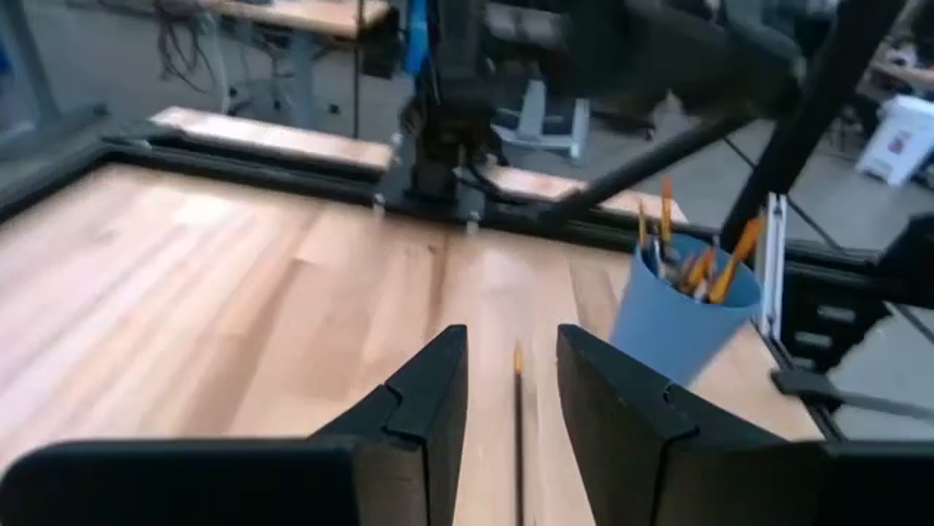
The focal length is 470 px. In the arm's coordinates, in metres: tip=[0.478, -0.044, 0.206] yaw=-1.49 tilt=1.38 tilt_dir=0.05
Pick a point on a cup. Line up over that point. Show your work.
Cup: at (686, 316)
Where the gripper would land: below the image
Gap right in the image ≈ 0.141 m
Gap up in the image ≈ 0.152 m
Image right, in the arm's axes = (cos(yaw), sin(yaw)) = (cos(-1.49), sin(-1.49)) = (0.081, -0.997)
Image up, in the arm's axes = (-sin(yaw), cos(yaw)) = (0.997, 0.081)
Move = gap right × image right + gap up × image up = 0.141 × (0.081, -0.997) + 0.152 × (0.997, 0.081) = (0.163, -0.128) m
Target = tip + move = (0.478, -0.044) + (0.163, -0.128) = (0.641, -0.172) m
Length of the move = √(0.163² + (-0.128)²) = 0.207 m
Lined up before the move (within 0.02 m)? 0.207 ≥ 0.02, so no
